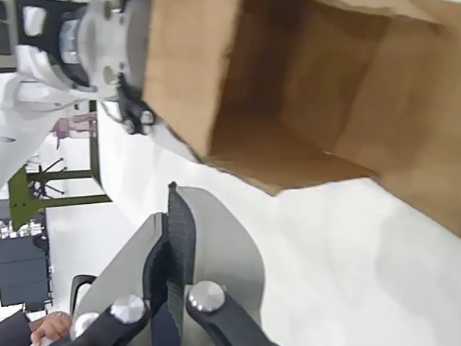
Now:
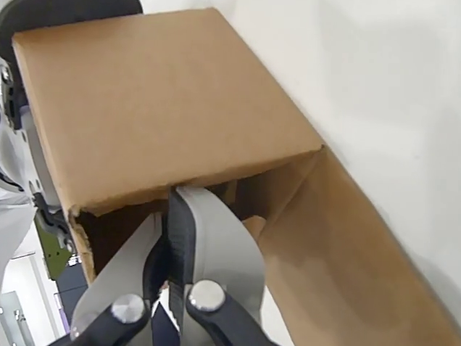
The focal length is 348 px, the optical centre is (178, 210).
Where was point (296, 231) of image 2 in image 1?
[339, 110]
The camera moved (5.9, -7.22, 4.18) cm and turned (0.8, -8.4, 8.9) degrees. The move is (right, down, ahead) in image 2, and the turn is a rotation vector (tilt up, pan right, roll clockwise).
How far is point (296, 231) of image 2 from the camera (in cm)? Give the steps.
Same point in image 1: (339, 110)
Lens distortion: too large to triangulate
Estimated depth ≈ 12.5 cm
